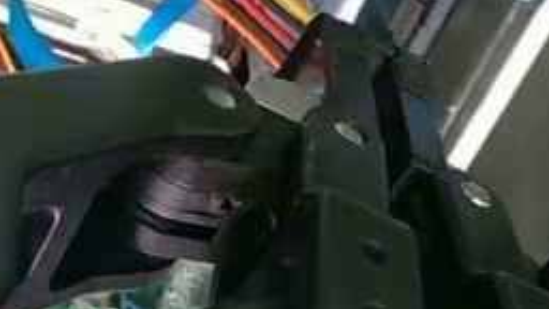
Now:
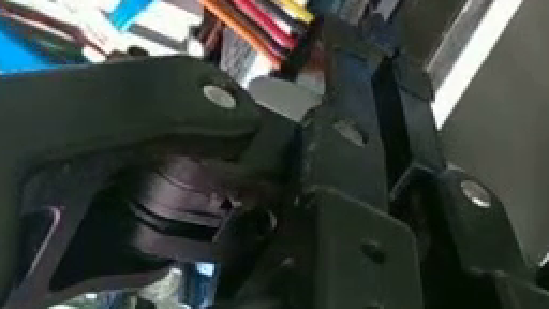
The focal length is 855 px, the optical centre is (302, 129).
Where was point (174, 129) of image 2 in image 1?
on the gripper
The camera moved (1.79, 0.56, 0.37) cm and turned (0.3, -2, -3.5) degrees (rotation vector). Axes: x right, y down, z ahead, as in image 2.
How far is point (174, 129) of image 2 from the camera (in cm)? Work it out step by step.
Match in image 1: it moves with the camera, so can't triangulate
Depth by eye ~ 10.0 cm
